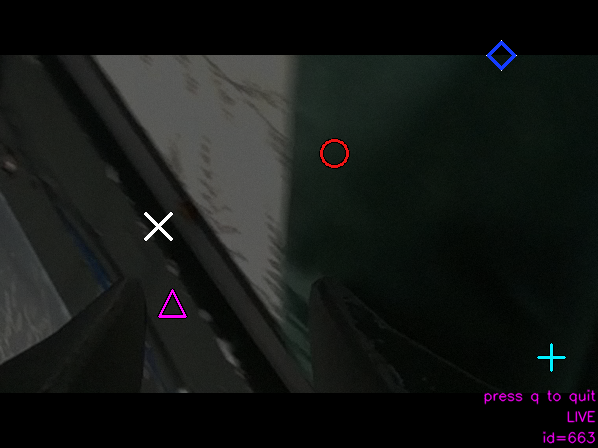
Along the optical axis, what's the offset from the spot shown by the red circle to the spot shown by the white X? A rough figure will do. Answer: Approximately 103 mm
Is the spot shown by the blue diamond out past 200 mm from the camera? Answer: No
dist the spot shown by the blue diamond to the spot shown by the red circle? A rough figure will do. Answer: Approximately 51 mm
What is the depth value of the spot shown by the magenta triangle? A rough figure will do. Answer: Approximately 282 mm
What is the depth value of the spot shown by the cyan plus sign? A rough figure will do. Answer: Approximately 142 mm
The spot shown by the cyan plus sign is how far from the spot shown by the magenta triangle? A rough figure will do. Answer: Approximately 174 mm
